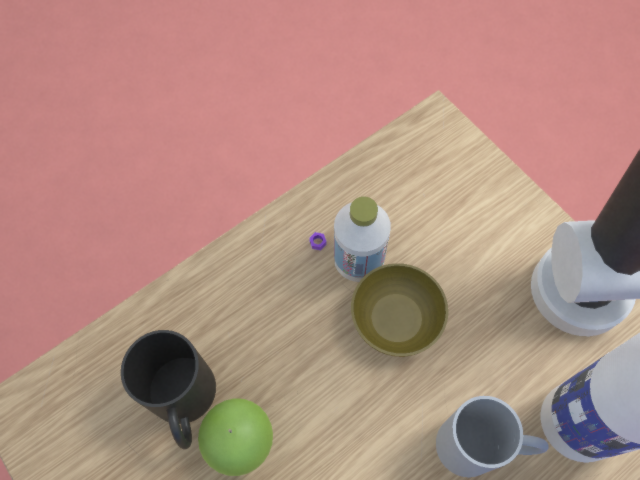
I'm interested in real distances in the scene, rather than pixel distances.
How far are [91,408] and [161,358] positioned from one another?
0.101m

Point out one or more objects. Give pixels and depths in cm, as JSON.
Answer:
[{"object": "mug", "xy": [166, 378], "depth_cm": 75.5}]

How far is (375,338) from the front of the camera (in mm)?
764

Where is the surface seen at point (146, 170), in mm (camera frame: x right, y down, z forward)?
(-468, -187, 1748)

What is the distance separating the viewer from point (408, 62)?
1.883 meters

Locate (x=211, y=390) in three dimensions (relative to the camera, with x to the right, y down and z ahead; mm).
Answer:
(-122, 169, 727)

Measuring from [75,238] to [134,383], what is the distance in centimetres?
108.4

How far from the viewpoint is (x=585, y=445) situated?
25.51 inches

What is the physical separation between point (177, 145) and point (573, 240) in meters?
1.307

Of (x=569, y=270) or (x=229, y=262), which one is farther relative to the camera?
(x=229, y=262)

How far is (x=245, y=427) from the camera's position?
66.5 cm

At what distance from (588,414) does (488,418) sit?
0.121 m

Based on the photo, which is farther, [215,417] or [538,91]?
[538,91]

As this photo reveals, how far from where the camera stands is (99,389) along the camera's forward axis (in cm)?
75.5

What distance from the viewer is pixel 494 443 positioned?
2.352 feet

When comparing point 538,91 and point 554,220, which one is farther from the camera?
point 538,91

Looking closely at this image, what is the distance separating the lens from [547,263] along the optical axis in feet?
2.536

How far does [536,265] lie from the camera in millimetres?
804
